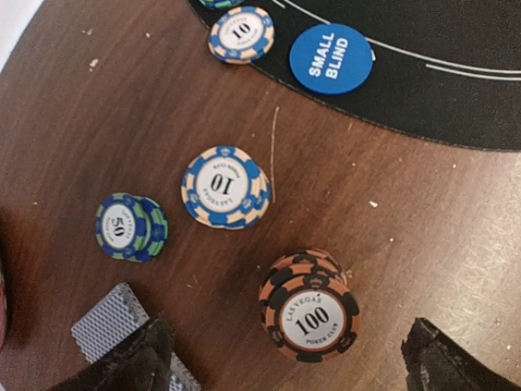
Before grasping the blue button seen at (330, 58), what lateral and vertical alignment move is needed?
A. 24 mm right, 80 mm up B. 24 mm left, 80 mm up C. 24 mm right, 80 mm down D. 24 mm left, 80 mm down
A. 24 mm right, 80 mm up
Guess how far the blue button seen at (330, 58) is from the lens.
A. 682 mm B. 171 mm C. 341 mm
B. 171 mm
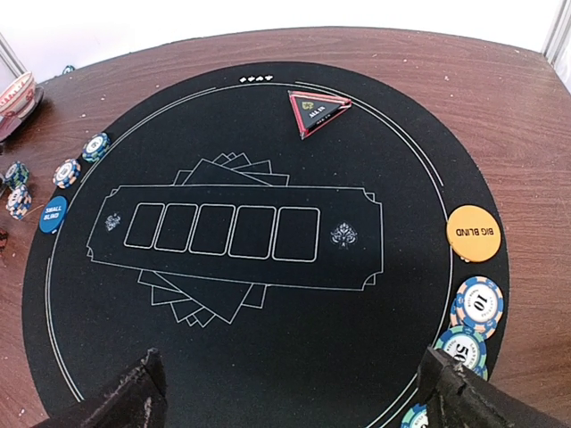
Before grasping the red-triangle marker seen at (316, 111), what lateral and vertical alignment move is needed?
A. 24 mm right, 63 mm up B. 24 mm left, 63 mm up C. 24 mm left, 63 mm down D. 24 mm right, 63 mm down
A. 24 mm right, 63 mm up
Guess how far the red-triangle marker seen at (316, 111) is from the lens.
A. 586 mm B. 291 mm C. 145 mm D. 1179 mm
B. 291 mm
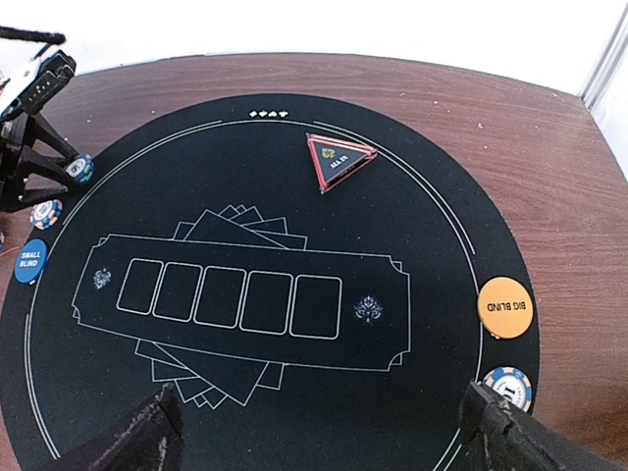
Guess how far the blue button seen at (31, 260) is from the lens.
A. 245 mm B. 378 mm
A. 245 mm
